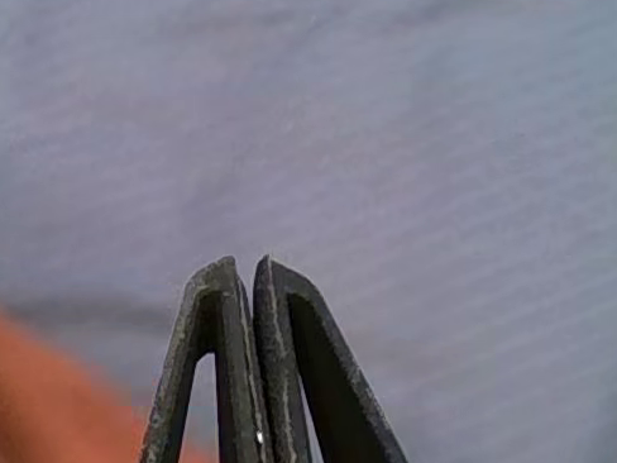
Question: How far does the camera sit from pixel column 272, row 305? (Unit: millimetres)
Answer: 112 mm.

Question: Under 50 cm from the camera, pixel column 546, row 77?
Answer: Yes.

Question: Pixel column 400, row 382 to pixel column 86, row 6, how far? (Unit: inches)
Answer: 6.5 in.

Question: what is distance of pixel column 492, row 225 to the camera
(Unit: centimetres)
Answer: 26.3 cm.

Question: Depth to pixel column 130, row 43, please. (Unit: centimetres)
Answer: 28.0 cm.

